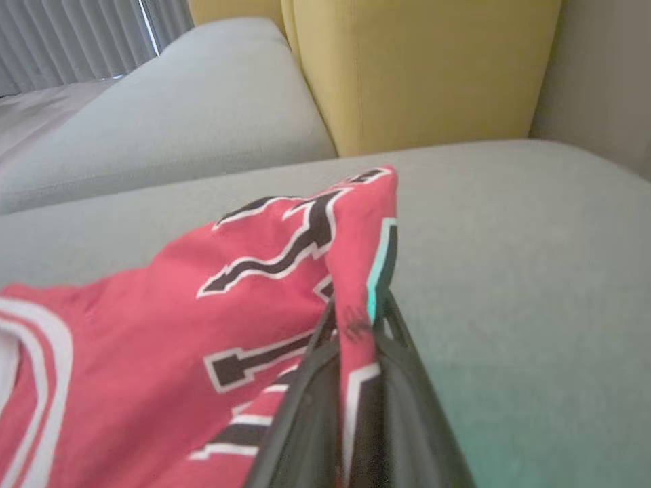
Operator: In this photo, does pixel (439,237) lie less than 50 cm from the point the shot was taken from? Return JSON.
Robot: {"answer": true}
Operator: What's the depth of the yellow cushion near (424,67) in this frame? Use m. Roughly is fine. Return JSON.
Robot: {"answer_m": 0.44}
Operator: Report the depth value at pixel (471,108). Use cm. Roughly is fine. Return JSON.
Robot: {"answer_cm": 47}
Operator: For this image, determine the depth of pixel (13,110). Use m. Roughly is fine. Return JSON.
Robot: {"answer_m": 2.70}
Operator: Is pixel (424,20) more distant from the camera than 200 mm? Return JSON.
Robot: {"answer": true}
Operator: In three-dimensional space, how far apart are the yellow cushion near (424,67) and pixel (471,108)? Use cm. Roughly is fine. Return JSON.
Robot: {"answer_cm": 9}
